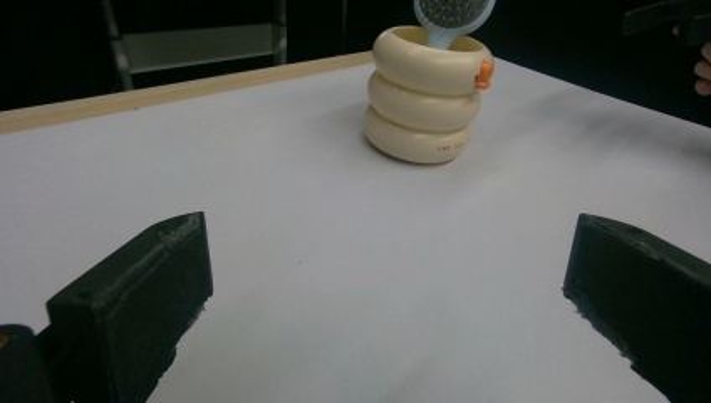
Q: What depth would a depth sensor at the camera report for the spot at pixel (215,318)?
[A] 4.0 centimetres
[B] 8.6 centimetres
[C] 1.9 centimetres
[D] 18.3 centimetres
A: [D]
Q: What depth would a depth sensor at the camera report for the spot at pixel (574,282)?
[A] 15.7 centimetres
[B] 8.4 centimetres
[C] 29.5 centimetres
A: [B]
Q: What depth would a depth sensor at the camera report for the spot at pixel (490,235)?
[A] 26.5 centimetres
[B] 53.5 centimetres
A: [A]
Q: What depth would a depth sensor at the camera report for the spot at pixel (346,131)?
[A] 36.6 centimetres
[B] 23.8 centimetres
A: [A]
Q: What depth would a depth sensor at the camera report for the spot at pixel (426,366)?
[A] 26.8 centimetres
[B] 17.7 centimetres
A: [B]
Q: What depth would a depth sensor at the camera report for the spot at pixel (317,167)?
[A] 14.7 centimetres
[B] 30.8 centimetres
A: [B]
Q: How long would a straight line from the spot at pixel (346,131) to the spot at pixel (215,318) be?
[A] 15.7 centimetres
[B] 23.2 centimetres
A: [B]
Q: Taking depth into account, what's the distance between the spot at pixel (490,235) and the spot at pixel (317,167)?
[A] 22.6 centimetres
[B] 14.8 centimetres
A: [B]
